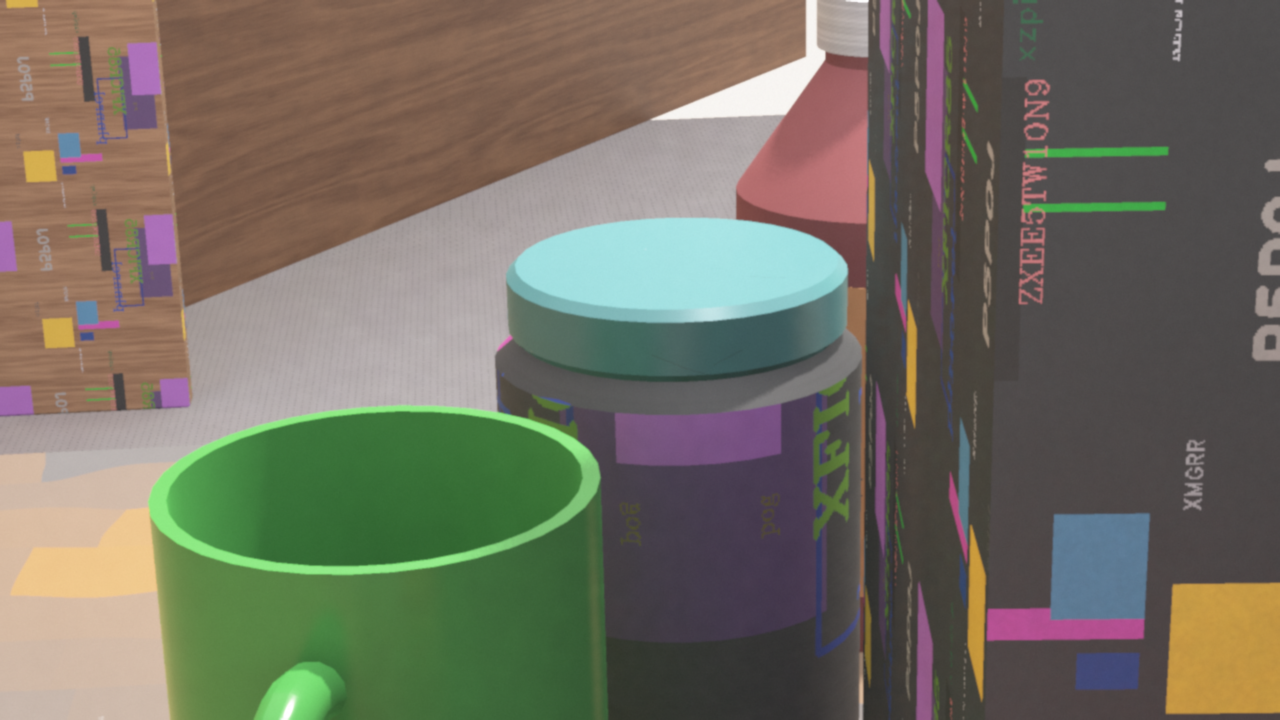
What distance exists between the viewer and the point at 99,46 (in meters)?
3.122

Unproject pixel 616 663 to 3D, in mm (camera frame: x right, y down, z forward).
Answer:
(-5, 62, 472)

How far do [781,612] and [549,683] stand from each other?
0.098 meters

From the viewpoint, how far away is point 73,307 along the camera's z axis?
3.235m

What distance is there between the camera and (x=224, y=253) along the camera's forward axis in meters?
3.817

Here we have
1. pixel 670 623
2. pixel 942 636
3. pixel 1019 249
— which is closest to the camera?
pixel 1019 249

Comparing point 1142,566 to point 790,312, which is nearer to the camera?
point 1142,566

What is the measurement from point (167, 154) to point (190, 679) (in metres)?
2.880

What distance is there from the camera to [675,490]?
457mm

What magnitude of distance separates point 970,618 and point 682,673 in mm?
201

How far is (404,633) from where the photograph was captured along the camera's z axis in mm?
366

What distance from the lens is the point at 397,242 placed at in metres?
4.089

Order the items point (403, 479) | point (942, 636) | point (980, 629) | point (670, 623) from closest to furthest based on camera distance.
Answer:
1. point (980, 629)
2. point (942, 636)
3. point (403, 479)
4. point (670, 623)

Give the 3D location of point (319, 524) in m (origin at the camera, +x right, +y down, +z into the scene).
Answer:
(-0.060, 0.031, 0.435)

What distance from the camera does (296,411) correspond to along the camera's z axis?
3.273m

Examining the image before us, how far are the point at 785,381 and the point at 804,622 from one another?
5.2cm

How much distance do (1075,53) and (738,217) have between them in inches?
12.94

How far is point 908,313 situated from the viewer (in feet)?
1.166

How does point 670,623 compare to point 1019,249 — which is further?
point 670,623

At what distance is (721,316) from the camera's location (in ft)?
1.477

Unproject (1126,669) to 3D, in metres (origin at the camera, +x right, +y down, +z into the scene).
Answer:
(0.054, 0.034, 0.258)

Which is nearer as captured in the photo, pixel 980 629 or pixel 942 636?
pixel 980 629

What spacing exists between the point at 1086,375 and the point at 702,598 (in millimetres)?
225
